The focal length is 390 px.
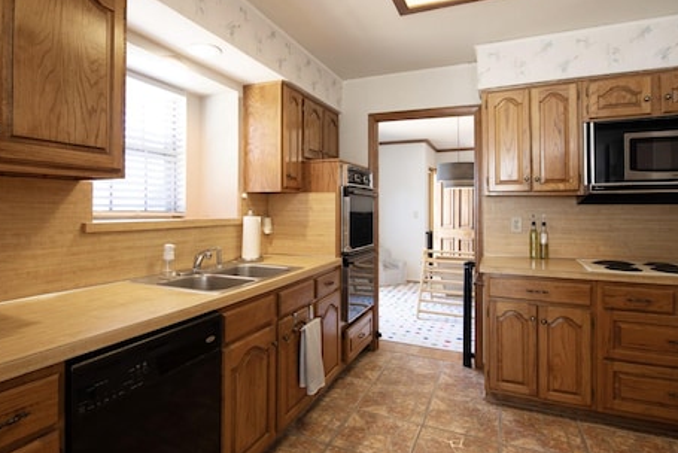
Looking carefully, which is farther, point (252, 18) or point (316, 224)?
point (316, 224)

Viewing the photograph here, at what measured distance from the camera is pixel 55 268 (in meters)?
1.55

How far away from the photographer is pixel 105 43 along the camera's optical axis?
1.37 meters

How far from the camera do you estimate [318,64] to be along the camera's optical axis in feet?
10.1

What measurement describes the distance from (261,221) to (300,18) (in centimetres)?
142

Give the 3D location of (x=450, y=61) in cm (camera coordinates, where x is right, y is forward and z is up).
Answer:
(89, 316, 135)

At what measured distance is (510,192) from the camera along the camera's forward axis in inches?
112

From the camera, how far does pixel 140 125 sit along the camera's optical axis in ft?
7.26

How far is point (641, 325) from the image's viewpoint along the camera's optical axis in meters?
2.35

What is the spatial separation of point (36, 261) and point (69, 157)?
0.51 meters

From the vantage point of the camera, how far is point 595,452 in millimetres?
2198

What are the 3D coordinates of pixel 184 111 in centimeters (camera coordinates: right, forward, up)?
(-106, 253, 79)

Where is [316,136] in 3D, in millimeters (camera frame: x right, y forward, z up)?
(-194, 3099, 741)

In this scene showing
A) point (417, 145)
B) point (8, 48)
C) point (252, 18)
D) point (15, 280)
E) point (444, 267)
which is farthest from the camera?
point (417, 145)

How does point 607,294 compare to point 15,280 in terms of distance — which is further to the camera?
point 607,294

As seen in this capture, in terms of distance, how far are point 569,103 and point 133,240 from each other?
2.85 meters

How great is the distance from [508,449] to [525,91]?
88.4 inches

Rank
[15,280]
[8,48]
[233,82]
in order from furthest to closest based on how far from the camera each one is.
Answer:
[233,82] → [15,280] → [8,48]

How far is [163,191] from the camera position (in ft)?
7.85

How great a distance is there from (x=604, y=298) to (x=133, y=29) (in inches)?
117

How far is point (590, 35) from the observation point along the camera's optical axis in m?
2.64

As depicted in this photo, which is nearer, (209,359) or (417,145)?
(209,359)

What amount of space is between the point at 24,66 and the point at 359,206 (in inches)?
92.0
